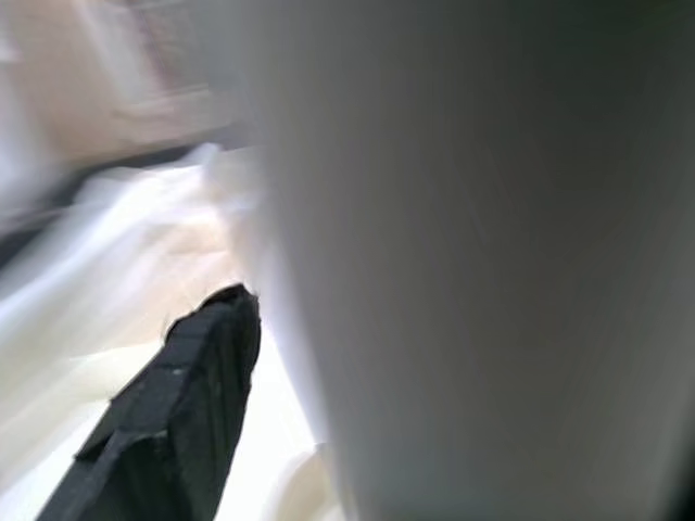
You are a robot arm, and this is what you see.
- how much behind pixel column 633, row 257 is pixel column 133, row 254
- Around 40.1 centimeters
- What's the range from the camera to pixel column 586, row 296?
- Around 6.5 centimeters
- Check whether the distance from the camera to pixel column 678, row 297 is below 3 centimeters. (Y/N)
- N
